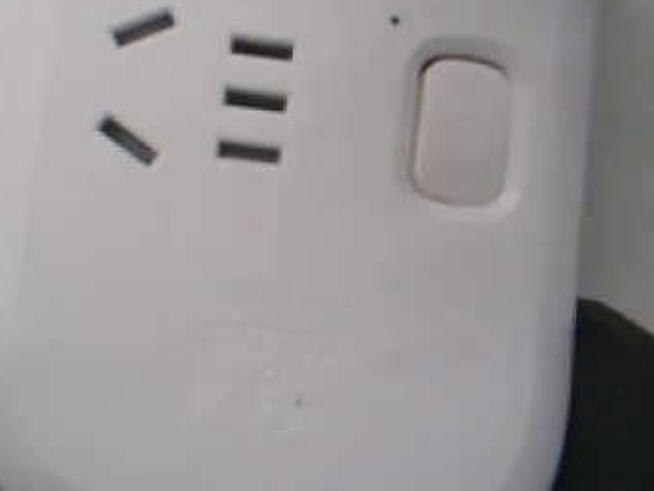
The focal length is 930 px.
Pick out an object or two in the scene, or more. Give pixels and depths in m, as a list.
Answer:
- strip [282, 318]: 0.106 m

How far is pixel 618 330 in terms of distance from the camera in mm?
112

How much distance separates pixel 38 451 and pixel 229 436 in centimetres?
2.0

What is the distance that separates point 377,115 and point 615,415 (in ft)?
0.137

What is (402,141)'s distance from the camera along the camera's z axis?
109 mm

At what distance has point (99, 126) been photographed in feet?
0.345

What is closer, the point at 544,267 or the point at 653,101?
the point at 544,267

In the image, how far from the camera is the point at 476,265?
0.360ft

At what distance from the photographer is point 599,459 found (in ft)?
0.366

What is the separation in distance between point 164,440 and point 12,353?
1.9cm

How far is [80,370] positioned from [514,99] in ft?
0.193

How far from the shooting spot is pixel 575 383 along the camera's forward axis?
116 millimetres

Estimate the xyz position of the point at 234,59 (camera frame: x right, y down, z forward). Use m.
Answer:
(-0.011, -0.022, 0.107)

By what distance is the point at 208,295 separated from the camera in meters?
0.105

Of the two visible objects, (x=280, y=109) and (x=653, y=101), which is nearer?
(x=280, y=109)

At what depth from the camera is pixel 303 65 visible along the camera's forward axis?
0.355ft

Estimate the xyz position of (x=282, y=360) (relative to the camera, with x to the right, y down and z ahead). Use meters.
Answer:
(-0.005, 0.013, 0.106)

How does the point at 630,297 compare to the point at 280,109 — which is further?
the point at 630,297
